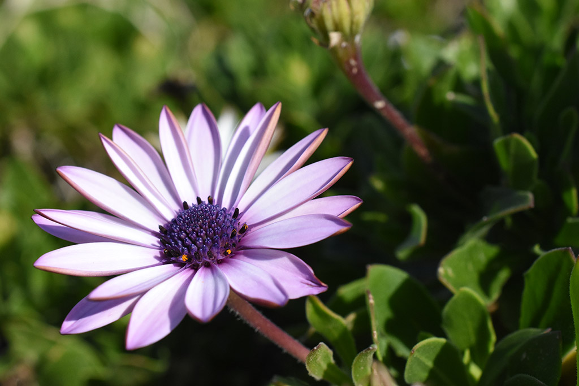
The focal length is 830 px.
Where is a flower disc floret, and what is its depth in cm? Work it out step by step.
Position in the image: (201, 234)
Edges: (163, 244), (245, 224)
Size in pixels = √((245 - 163)² + (244 - 224)²) = 84 px
Actual size ≈ 1.5 cm
Depth = focal length × actual size / size in pixels = 830 × 1.5 / 84 = 14.8 cm
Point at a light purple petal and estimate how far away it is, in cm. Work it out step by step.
Position in the image: (98, 259)
Edges: (34, 263), (159, 256)
Size in pixels = √((159 - 34)² + (263 - 256)²) = 125 px
Actual size ≈ 2.0 cm
Depth = focal length × actual size / size in pixels = 830 × 2.0 / 125 = 13.3 cm
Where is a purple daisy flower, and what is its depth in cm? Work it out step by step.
Position in the image: (194, 223)
Edges: (37, 267), (350, 165)
Size in pixels = √((350 - 37)² + (267 - 165)²) = 329 px
Actual size ≈ 5.6 cm
Depth = focal length × actual size / size in pixels = 830 × 5.6 / 329 = 14.1 cm
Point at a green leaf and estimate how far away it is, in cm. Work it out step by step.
Position in the image: (550, 295)
Edges: (549, 251), (564, 351)
Size in pixels = √((564 - 549)² + (351 - 251)²) = 101 px
Actual size ≈ 1.8 cm
Depth = focal length × actual size / size in pixels = 830 × 1.8 / 101 = 14.8 cm
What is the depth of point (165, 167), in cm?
15.3
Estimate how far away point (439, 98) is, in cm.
18.2
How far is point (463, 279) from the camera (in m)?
0.16
